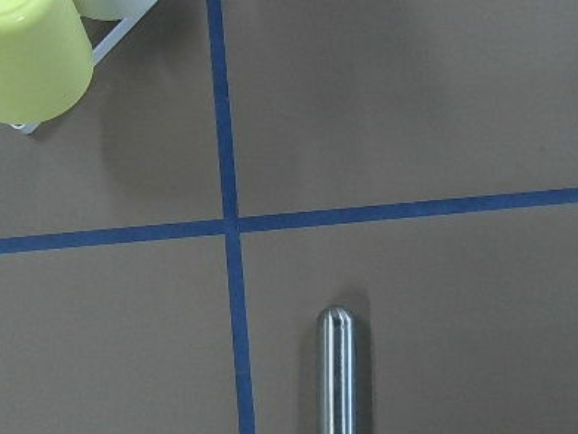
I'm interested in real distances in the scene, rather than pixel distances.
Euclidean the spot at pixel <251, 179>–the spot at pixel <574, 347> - 23.1 cm
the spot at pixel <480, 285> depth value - 43.6 cm
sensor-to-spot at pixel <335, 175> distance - 44.7 cm
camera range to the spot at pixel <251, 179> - 44.9 cm
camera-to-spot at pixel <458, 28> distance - 45.7 cm
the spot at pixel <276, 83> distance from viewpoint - 45.6 cm
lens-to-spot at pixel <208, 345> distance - 43.6 cm
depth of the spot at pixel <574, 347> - 43.0 cm
